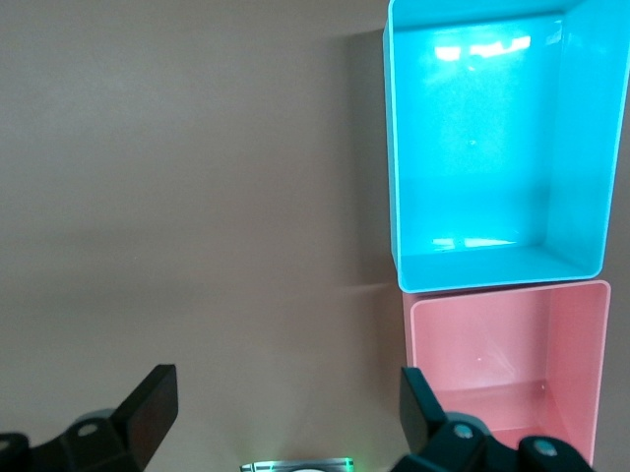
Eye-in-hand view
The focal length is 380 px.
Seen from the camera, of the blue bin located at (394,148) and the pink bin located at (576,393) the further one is the pink bin.
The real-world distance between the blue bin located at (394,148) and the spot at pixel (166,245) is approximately 0.337m.
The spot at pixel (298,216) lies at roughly 0.523m from the camera.
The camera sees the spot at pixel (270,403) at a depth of 0.608m.
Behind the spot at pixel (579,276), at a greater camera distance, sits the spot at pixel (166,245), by 0.096m.
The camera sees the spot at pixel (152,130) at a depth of 0.492m.
